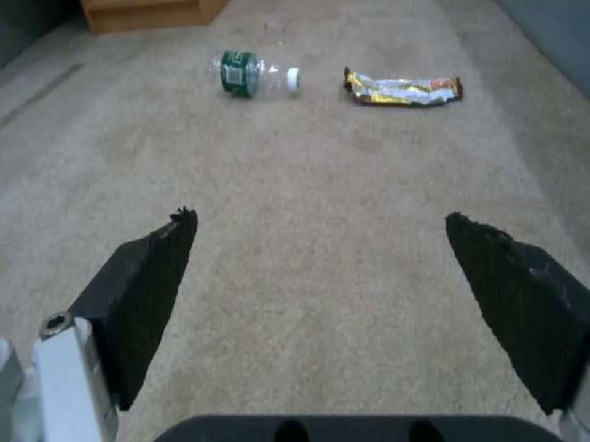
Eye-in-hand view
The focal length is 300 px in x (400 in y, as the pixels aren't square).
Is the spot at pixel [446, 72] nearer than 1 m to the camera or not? Yes
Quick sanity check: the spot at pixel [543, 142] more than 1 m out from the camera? No
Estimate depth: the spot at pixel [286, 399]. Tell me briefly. I'd say 0.246 m.
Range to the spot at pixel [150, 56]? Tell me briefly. The spot at pixel [150, 56] sits about 0.781 m away.
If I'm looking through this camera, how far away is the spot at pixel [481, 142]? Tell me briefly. 0.428 m.
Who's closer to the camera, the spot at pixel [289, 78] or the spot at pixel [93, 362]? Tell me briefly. The spot at pixel [93, 362] is nearer.
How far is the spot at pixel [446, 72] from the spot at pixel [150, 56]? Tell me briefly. My estimate is 0.708 m.
